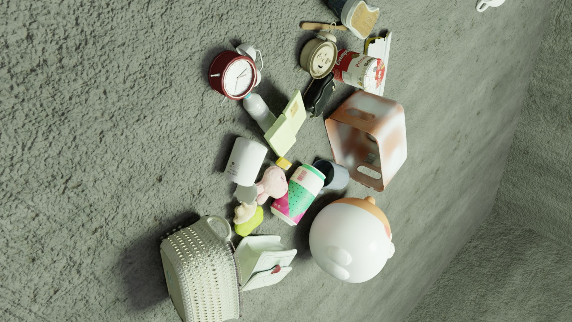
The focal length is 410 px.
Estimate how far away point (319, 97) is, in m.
1.04
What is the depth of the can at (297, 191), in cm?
114.3
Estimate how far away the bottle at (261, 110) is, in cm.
93.4
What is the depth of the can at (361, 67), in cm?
108.2
